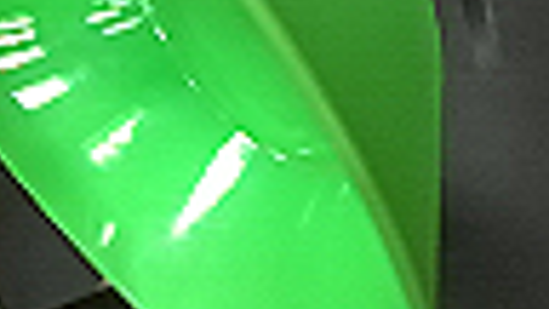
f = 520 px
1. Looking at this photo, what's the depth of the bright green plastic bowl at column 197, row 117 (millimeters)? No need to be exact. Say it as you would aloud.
two hundred four millimetres
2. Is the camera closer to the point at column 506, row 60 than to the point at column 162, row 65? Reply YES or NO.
NO
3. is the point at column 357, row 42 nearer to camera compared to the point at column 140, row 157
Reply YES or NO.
YES
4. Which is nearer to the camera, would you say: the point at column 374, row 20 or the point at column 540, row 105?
the point at column 374, row 20
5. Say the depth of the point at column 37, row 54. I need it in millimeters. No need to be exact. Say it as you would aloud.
one hundred ninety-seven millimetres
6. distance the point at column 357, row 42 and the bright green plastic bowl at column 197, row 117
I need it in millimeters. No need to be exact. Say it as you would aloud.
one hundred eighteen millimetres
